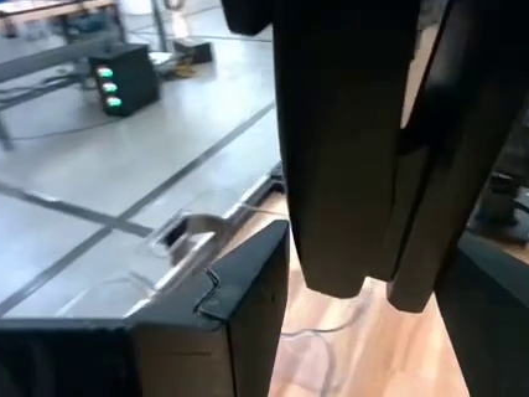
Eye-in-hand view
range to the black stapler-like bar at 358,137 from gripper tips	2.0 inches
